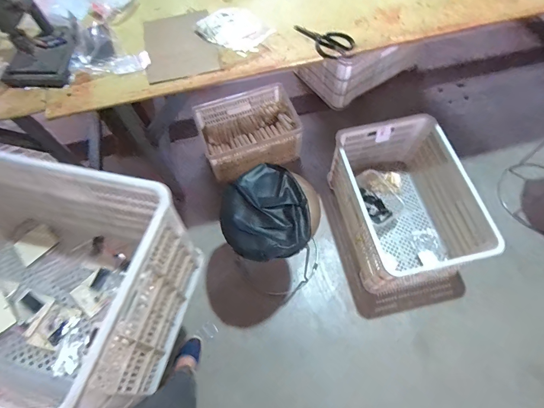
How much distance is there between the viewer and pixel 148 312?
2.130 ft

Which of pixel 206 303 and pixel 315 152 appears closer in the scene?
pixel 206 303

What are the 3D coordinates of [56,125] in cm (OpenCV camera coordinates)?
(-93.0, -34.0, 138.6)

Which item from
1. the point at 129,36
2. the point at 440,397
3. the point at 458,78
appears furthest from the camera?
the point at 458,78

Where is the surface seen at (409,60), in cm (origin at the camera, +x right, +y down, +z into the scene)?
(79.1, -82.8, 185.1)

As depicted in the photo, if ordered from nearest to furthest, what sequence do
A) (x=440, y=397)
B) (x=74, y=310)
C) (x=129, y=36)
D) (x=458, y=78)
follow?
1. (x=74, y=310)
2. (x=129, y=36)
3. (x=440, y=397)
4. (x=458, y=78)

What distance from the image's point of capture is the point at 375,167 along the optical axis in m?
1.624

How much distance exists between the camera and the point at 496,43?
1906 millimetres

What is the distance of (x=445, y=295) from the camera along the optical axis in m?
1.349

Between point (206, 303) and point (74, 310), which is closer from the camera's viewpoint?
point (74, 310)

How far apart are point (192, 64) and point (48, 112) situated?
1.367ft

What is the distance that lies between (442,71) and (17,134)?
201.4cm

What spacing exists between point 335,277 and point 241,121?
86.4cm

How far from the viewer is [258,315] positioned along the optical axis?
133.1 centimetres

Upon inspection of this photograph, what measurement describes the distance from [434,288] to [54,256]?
1380 millimetres

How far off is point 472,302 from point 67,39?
1.731m

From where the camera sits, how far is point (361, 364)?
1.284m

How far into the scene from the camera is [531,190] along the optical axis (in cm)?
150.0

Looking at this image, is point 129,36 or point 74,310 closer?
point 74,310

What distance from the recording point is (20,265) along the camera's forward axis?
900 mm

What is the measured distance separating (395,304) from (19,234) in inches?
53.76

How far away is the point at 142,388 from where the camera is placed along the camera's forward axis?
2.271ft

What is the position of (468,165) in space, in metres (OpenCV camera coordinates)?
(1.006, -0.196, 1.648)
